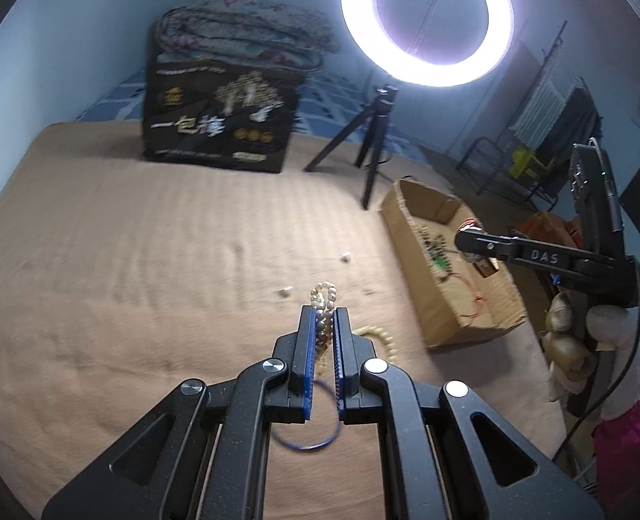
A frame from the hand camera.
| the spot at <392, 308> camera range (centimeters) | 30.7 |
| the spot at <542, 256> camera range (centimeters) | 12.5 |
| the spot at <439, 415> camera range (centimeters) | 6.4 |
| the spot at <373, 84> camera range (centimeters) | 143.1 |
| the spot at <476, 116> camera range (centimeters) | 167.1 |
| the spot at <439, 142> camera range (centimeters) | 188.0 |
